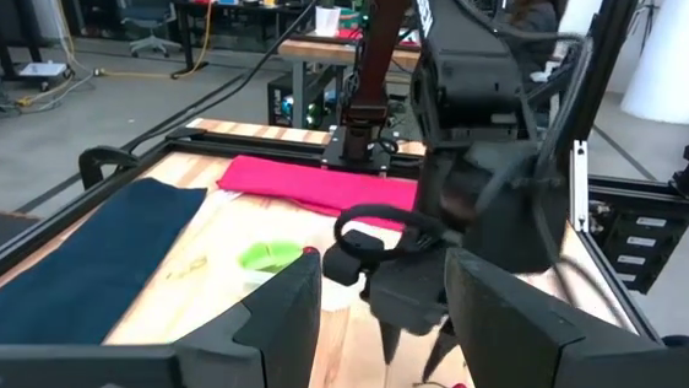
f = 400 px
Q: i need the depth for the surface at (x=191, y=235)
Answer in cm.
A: 54.3 centimetres
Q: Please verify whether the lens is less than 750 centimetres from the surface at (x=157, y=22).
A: yes
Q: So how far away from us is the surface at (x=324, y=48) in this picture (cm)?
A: 185.1 centimetres
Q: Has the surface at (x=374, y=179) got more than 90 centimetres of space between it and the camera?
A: no
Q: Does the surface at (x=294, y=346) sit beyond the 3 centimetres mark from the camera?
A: yes
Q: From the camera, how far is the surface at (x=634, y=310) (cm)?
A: 46.7 centimetres
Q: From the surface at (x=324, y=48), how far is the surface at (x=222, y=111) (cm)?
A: 180.2 centimetres
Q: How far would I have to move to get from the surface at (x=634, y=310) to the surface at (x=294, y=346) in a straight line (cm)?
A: 54.1 centimetres
